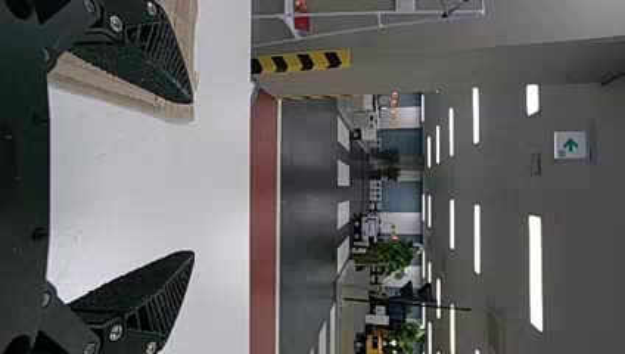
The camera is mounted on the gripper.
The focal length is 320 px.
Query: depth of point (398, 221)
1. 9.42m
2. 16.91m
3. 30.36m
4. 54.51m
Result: 1
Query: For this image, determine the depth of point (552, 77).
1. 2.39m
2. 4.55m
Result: 1
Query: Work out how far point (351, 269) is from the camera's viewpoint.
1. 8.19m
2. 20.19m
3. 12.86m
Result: 1
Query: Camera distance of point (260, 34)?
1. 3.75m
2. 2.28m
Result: 2
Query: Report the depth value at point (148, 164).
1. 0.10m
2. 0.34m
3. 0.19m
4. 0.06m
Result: 2
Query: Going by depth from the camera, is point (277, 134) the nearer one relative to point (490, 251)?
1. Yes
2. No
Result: 1
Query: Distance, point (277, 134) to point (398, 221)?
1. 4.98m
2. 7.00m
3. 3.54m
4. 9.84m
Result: 2
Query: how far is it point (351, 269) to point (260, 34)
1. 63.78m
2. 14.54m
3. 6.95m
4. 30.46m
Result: 3
